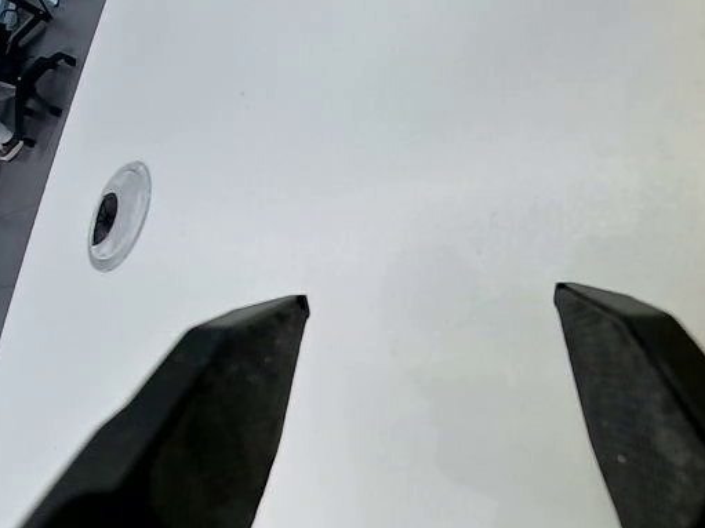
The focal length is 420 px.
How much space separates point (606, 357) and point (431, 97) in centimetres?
13.1

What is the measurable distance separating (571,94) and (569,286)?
7.8cm

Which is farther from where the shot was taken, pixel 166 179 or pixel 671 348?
pixel 166 179

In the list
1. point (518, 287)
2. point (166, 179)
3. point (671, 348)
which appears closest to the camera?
point (671, 348)

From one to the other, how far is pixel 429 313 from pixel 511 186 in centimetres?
5.1

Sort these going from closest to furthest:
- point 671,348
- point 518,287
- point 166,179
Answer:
point 671,348, point 518,287, point 166,179

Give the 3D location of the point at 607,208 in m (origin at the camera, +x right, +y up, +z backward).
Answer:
(0.074, 0.016, -0.115)

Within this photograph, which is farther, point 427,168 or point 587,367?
point 427,168

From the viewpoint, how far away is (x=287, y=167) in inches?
8.59

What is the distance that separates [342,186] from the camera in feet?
0.621

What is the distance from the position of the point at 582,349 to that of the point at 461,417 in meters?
0.060

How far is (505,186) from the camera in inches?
5.46

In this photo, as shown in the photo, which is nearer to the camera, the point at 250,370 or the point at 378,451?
the point at 250,370

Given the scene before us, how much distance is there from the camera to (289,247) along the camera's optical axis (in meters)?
0.201

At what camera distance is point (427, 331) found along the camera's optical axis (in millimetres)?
143

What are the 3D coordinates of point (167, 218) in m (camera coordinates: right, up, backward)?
(-0.118, 0.029, -0.289)

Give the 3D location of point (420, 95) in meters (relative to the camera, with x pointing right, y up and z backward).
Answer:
(0.028, 0.069, -0.173)

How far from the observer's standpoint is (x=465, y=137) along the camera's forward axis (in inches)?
6.04

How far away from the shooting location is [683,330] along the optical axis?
0.060m

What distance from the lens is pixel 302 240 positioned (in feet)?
0.646

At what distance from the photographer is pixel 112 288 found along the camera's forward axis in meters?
0.315

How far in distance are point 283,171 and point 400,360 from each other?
121mm

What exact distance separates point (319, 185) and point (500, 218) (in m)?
0.093
